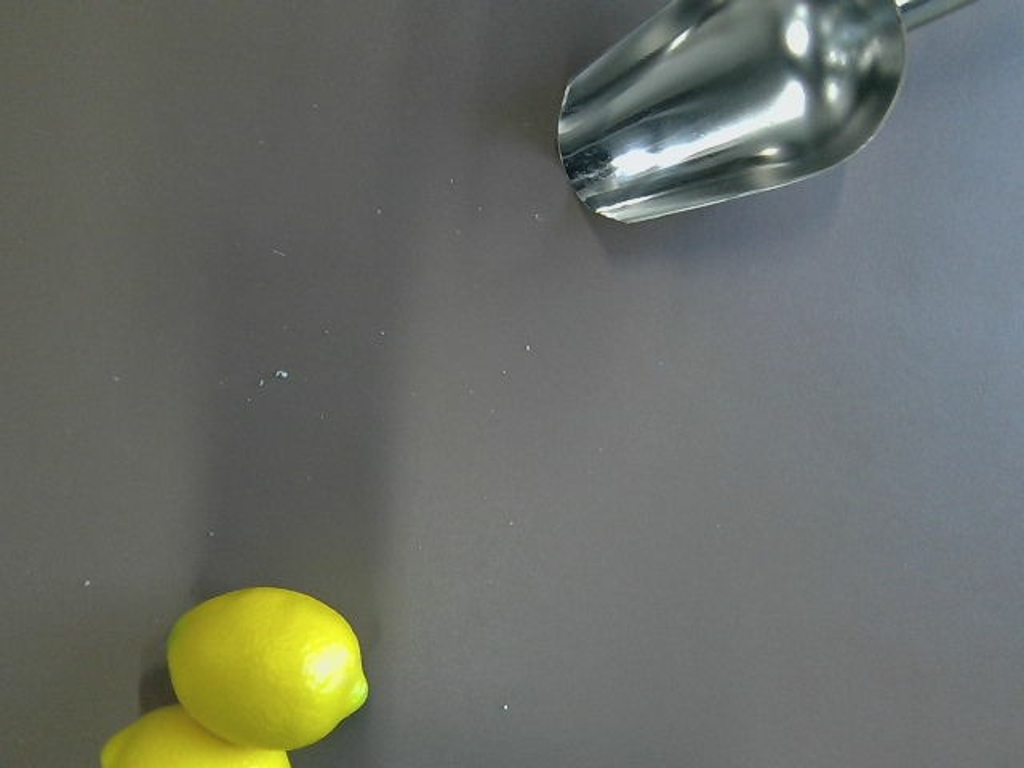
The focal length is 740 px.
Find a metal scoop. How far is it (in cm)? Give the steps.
Location: (738, 104)
Edges: (557, 135), (904, 51)
Size in the image = √((904 − 557)² + (135 − 51)²) = 357 px
Physical size ≈ 15.2 cm
Depth = focal length × physical size ÷ size in the image = 740 × 15.2 ÷ 357 = 31.5 cm
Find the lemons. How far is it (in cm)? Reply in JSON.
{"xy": [264, 666], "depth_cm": 31.2}
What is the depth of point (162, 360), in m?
0.35
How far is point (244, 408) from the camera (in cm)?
35.7
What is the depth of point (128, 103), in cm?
34.6
